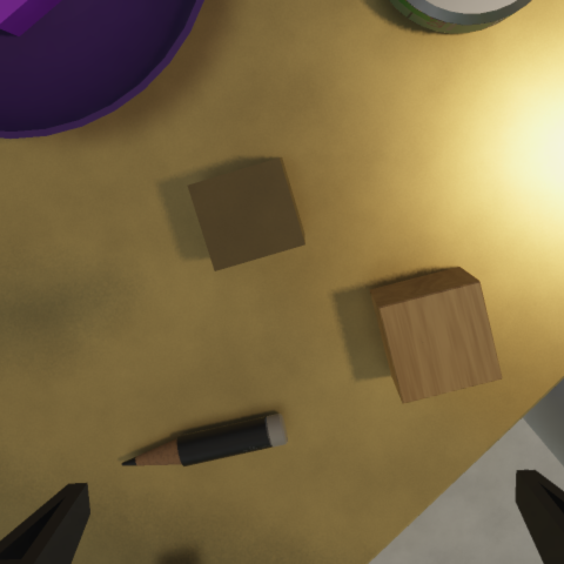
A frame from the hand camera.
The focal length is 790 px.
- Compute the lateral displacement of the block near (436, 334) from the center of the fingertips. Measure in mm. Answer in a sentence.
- The left/right displacement of the block near (436, 334) relative to the tool tip is 63 mm right.
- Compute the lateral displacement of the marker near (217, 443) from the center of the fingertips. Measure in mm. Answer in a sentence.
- The left/right displacement of the marker near (217, 443) relative to the tool tip is 39 mm left.
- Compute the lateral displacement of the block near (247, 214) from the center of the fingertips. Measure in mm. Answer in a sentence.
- The left/right displacement of the block near (247, 214) relative to the tool tip is 21 mm left.
